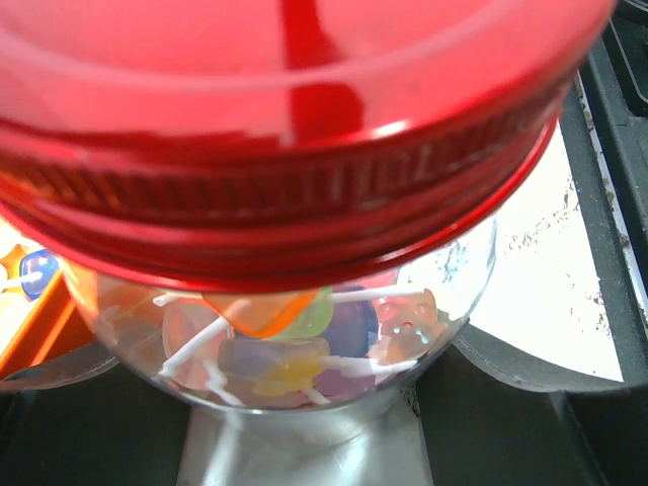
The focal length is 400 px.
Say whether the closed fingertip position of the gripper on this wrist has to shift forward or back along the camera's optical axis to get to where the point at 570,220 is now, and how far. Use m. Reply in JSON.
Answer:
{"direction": "forward", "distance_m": 0.025}

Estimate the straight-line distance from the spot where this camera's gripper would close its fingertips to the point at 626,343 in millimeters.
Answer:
126

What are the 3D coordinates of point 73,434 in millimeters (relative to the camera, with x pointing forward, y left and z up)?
(64, 41, -31)

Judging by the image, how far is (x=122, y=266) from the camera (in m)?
0.049

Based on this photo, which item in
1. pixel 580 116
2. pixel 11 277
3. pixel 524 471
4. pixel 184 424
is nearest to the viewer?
pixel 524 471

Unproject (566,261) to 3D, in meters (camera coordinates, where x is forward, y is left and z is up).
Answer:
(0.164, -0.100, -0.006)

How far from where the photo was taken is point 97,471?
7.3 centimetres

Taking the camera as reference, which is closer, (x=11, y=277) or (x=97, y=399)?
(x=97, y=399)

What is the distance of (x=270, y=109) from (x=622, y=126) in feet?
0.775

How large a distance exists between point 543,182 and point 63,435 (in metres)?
0.198

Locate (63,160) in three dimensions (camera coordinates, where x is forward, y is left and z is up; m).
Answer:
(0.040, 0.027, 0.009)

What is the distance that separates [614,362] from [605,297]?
0.035 meters

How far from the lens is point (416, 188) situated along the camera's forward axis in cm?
4.8

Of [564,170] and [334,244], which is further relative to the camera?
[564,170]

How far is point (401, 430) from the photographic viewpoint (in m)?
0.131

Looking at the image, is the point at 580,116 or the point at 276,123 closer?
the point at 276,123

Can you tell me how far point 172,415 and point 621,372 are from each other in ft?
0.517

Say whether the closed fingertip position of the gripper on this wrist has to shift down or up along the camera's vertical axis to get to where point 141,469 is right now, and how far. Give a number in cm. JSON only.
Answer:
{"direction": "down", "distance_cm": 3.0}

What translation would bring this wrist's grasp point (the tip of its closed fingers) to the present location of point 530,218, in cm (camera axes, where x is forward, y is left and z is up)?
(2.5, -9.6, 3.2)

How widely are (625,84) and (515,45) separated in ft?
0.783

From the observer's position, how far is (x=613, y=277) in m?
0.172

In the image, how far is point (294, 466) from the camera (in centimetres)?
12.6

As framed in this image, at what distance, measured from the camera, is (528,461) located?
0.062 metres

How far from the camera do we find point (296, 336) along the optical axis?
2.55 inches

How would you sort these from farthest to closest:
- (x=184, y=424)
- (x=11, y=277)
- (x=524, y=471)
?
(x=11, y=277) → (x=184, y=424) → (x=524, y=471)

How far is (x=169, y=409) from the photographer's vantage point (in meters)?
0.101

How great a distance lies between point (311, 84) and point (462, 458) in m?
0.083
